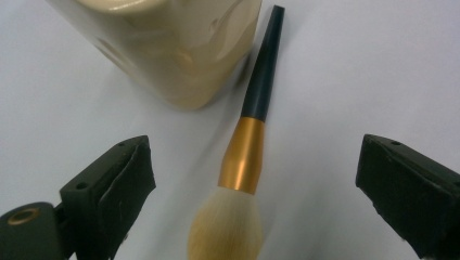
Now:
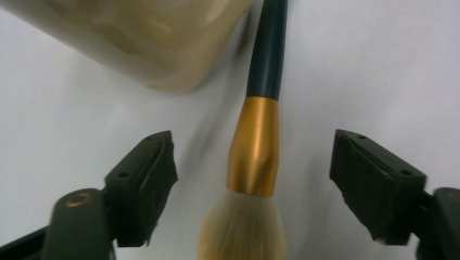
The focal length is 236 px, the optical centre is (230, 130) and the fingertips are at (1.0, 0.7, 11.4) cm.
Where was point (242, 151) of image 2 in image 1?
[233, 157]
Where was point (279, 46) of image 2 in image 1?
[269, 81]
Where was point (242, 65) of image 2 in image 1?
[240, 93]
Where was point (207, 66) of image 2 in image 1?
[213, 91]
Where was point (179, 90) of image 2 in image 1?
[189, 107]
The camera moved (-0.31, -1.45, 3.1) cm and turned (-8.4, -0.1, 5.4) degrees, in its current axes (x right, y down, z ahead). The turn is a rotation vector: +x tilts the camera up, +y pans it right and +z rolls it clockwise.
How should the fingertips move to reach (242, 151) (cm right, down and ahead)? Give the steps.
In image 1: (233, 157)
Lens distortion: small
With the camera's turn undone = (233, 157) rotated by (8.4, 0.1, -5.4) degrees = (234, 122)
Shift in y = 122 − 151 = -29 px
Pixels from centre = 122 − 130 = -8 px
Depth = (focal length × move down − pixels from centre × move ahead) ÷ shift = (236 × (-1.45) − (-8) × 3.1) ÷ (-29) = (-342.2 − (-24.8)) ÷ (-29) = -317.4 ÷ (-29) = 10.9 cm
Right of the camera = (x − centre x) × depth ÷ focal length = (242 − 230) × 10.9 ÷ 236 = 0.6 cm
Down from the camera = (y − centre y) × depth ÷ focal length = (151 − 130) × 10.9 ÷ 236 = 1.0 cm
Offset = (right, down, depth) − fingertips = (0.6, 1.0, 10.9) − (1.0, 0.7, 11.4) = (-0.4, 0.3, -0.5) cm
Between the fingers? yes
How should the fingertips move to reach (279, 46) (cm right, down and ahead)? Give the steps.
In image 1: (269, 81)
Lens distortion: small
With the camera's turn undone = (269, 81) rotated by (8.4, 0.1, -5.4) degrees = (264, 40)
Shift in x = 264 − 279 = -15 px
Pixels from centre = 264 − 230 = 34 px
Depth = (focal length × move right − pixels from centre × move ahead) ÷ shift = (236 × (-0.31) − 34 × 3.1) ÷ (-15) = (-73.16 − 105.4) ÷ (-15) = -178.56 ÷ (-15) = 11.9 cm
Right of the camera = (x − centre x) × depth ÷ focal length = (279 − 230) × 11.9 ÷ 236 = 2.5 cm
Down from the camera = (y − centre y) × depth ÷ focal length = (46 − 130) × 11.9 ÷ 236 = -4.2 cm
Offset = (right, down, depth) − fingertips = (2.5, -4.2, 11.9) − (1.0, 0.7, 11.4) = (1.5, -4.9, 0.5) cm
Between the fingers? no
